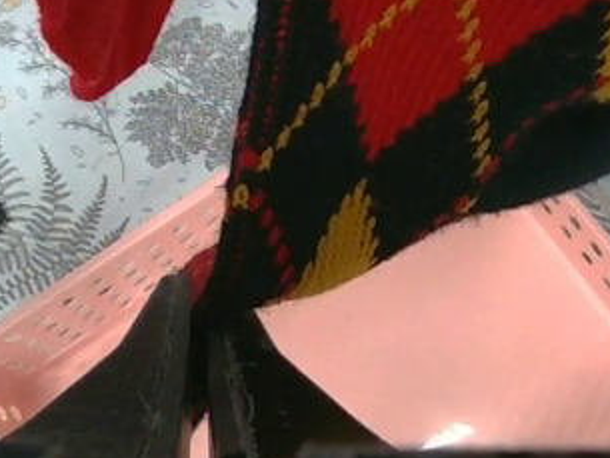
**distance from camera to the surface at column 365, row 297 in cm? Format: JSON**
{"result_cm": 43.9}

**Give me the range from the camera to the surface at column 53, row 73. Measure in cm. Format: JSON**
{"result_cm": 48.4}

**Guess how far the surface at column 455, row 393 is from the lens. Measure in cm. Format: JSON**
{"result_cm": 42.5}

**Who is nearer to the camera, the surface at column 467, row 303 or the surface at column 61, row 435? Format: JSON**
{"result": "surface at column 61, row 435"}

